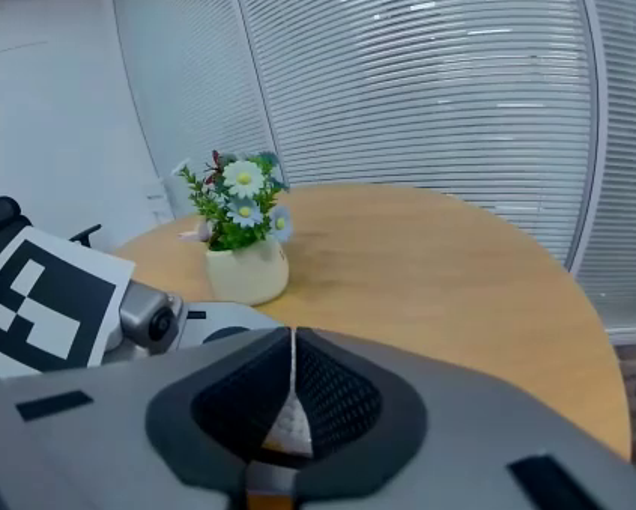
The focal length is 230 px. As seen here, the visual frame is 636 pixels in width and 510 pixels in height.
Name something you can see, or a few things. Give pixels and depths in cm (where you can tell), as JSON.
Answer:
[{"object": "flower pot", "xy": [244, 270], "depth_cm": 25.4}, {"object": "thin lid", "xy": [292, 411]}]

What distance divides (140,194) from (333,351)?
1869mm

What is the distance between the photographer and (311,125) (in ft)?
2.409

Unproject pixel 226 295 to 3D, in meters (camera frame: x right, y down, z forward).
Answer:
(-0.113, 0.053, 0.271)

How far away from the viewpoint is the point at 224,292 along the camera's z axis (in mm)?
268

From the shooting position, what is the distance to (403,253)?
1.042ft

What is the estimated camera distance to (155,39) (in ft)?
2.370

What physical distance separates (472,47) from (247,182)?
71.9 centimetres

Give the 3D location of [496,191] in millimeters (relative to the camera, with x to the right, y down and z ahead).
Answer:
(561, -175, 597)

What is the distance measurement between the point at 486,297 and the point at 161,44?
63.92 inches

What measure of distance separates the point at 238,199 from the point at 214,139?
102.2 cm

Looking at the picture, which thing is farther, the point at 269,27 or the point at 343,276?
the point at 269,27

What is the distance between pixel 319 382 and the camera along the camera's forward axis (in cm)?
9.0

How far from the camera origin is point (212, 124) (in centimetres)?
90.7

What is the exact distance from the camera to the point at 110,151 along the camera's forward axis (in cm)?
108.9

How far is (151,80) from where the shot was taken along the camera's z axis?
2.924ft

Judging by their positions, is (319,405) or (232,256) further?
(232,256)

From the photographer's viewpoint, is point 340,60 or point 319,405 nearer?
point 319,405
